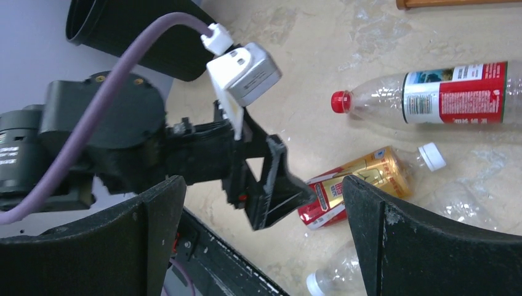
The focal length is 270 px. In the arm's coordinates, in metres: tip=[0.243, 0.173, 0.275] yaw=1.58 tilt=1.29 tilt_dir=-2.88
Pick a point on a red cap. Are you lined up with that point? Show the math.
Red cap: at (341, 98)
Going straight down, the gripper lands at: (397, 209)
Offset right in the picture ~ -0.040 m
Offset up in the picture ~ 0.151 m
Picture right, in the arm's axes = (cos(yaw), sin(yaw)) = (cos(1.58), sin(1.58)) = (-0.009, 1.000)
Picture up, in the arm's axes = (-sin(yaw), cos(yaw)) = (-1.000, -0.009)
Move = offset right * picture right + offset up * picture up = -0.040 * (-0.009, 1.000) + 0.151 * (-1.000, -0.009) = (-0.151, -0.041) m
Goal = tip + move = (0.243, 0.173) + (-0.151, -0.041) = (0.092, 0.132) m
Length of the move = sqrt((-0.151)**2 + (-0.041)**2) = 0.156 m
Lined up (within 0.02 m)? 0.156 >= 0.02, so no
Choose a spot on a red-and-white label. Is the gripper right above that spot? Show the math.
Red-and-white label: at (455, 95)
Going straight down, the gripper lands at: (397, 209)
Offset right in the picture ~ 0.088 m
Offset up in the picture ~ 0.107 m
Picture right, in the arm's axes = (cos(yaw), sin(yaw)) = (cos(1.58), sin(1.58)) = (-0.009, 1.000)
Picture up, in the arm's axes = (-sin(yaw), cos(yaw)) = (-1.000, -0.009)
Move = offset right * picture right + offset up * picture up = 0.088 * (-0.009, 1.000) + 0.107 * (-1.000, -0.009) = (-0.108, 0.087) m
Goal = tip + move = (0.243, 0.173) + (-0.108, 0.087) = (0.135, 0.260) m
Length of the move = sqrt((-0.108)**2 + 0.087**2) = 0.139 m
Lined up (within 0.02 m)? 0.139 >= 0.02, so no
